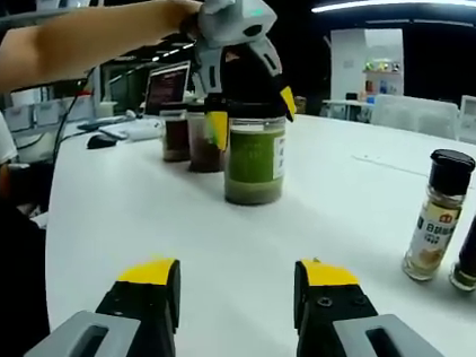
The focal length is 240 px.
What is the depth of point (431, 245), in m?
0.13
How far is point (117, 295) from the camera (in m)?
0.07
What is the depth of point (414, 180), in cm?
34.6
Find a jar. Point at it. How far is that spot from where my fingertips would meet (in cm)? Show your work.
Where the fingertips would meet: at (255, 248), depth ~ 12.8 cm
Jar: at (257, 125), depth ~ 28.6 cm
Ahead = object depth - fingertip depth = 28.6 - 12.8 = 15.8 cm
Right of the fingertips ~ 1.5 cm
Down from the fingertips ~ -8.6 cm
Straight-line distance = sqrt(ahead**2 + right**2 + down**2) = sqrt(15.8**2 + 1.5**2 + (-8.6)**2) = 18.1 cm
